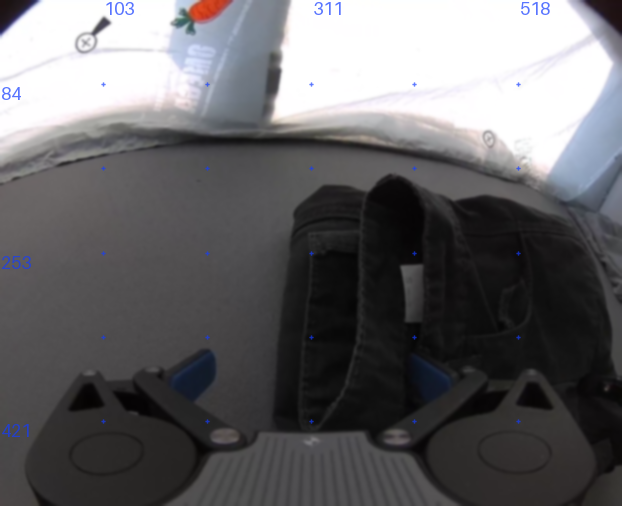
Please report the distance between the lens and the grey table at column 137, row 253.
0.194 m.
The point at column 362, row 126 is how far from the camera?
0.335 m.
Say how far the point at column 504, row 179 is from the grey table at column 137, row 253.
0.565 m.
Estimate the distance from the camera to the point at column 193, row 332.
0.169 m.
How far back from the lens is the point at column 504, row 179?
0.419 m.
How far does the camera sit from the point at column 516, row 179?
0.428 m.
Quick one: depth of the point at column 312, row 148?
0.322 m.
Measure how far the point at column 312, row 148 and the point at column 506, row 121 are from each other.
0.346 m.
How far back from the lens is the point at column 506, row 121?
0.348 m.
